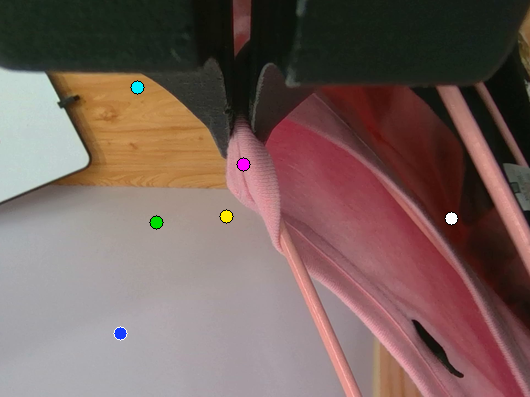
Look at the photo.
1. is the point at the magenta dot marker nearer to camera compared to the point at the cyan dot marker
Yes.
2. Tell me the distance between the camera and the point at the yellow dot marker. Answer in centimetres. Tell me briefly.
Roughly 57.0 centimetres.
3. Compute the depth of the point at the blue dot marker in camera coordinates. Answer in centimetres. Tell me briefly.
About 37.7 centimetres from the camera.
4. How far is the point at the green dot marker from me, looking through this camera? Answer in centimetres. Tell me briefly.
Roughly 58.1 centimetres from the viewpoint.
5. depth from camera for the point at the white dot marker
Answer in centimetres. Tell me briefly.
That's 16.4 centimetres.
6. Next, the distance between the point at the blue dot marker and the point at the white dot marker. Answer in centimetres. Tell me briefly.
They're about 34.8 centimetres apart.
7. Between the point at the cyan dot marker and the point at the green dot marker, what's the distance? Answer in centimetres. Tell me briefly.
About 24.1 centimetres apart.
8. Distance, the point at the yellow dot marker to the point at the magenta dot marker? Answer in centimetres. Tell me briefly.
Just about 46.0 centimetres.
